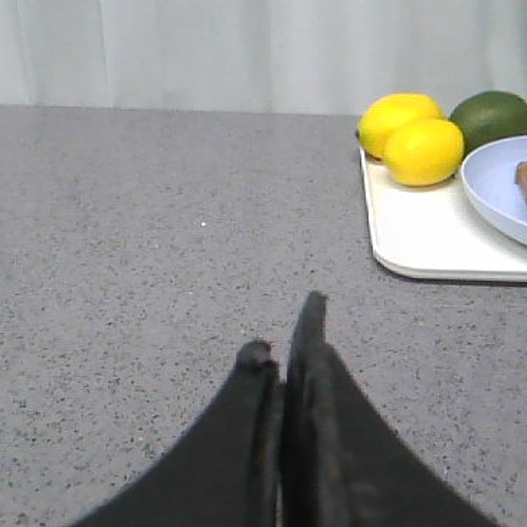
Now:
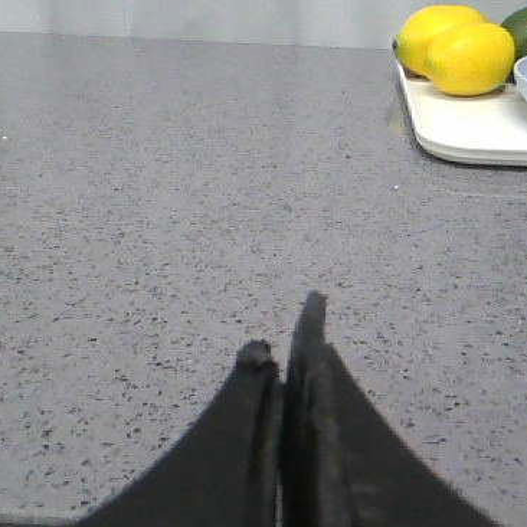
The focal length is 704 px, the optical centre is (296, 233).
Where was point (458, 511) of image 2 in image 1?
on the gripper
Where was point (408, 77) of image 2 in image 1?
[369, 161]
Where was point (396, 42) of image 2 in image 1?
[358, 131]
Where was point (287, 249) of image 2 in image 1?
hidden
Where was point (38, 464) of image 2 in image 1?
out of view
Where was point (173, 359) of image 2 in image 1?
hidden
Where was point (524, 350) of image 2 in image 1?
hidden
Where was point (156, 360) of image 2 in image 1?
hidden
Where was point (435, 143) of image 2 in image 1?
[388, 260]
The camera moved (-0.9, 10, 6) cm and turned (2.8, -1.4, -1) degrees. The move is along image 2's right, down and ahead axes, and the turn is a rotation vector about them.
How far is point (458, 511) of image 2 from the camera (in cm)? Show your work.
Match in image 1: it moves with the camera, so can't triangulate
Estimated depth ≈ 7.2 cm
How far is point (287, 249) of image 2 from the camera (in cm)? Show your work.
Match in image 1: hidden, so can't triangulate
Estimated depth ≈ 33.0 cm
